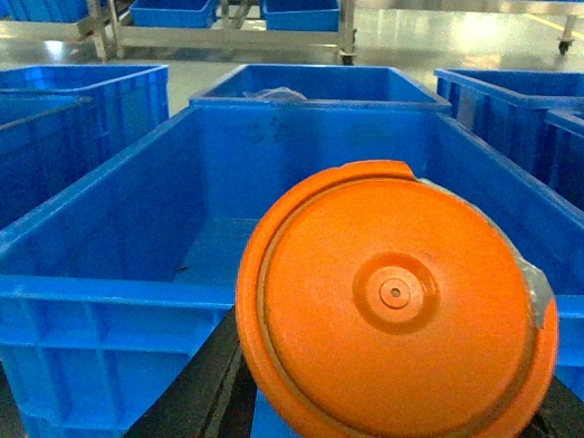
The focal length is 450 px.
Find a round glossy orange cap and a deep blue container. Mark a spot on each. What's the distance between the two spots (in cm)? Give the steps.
Round glossy orange cap: pixel (392, 340), depth ≈ 6.3 cm
Deep blue container: pixel (501, 105), depth ≈ 66.0 cm
Difference across the image ≈ 32.6 cm
Depth difference = 66.0 - 6.3 = 59.7 cm
Total distance = sqrt(difference across the image^2 + depth difference^2) = sqrt(32.6^2 + 59.7^2) = 68.0 cm
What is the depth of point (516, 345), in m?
0.062
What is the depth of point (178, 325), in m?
0.187
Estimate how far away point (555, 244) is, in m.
0.275
